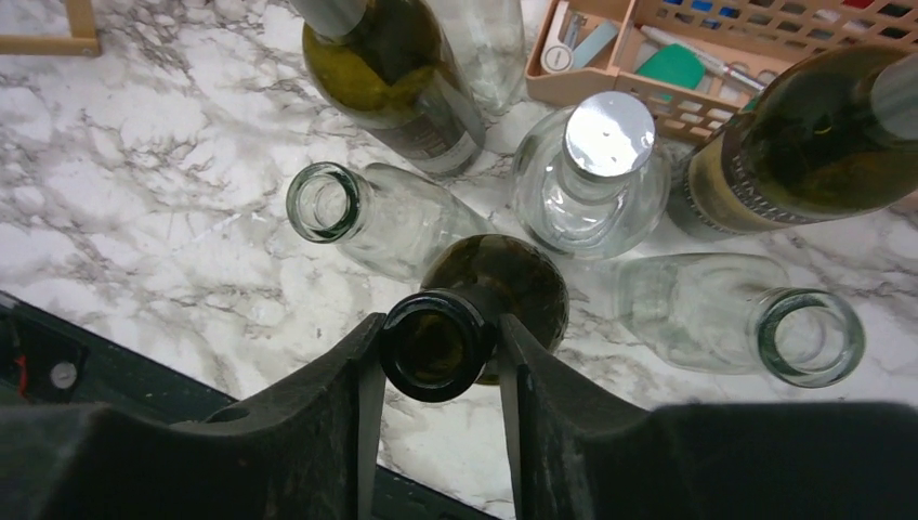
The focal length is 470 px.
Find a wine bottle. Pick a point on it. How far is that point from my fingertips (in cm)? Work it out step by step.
Where the fingertips would meet: at (445, 322), depth ~ 14.9 cm
Wine bottle: at (380, 64), depth ~ 22.1 cm
Ahead = object depth - fingertip depth = 22.1 - 14.9 = 7.2 cm
Right of the fingertips ~ -3.3 cm
Down from the fingertips ~ -11.2 cm
Straight-line distance = sqrt(ahead**2 + right**2 + down**2) = sqrt(7.2**2 + (-3.3)**2 + (-11.2)**2) = 13.7 cm
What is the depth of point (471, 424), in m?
0.42
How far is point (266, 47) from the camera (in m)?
0.46
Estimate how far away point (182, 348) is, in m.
0.47
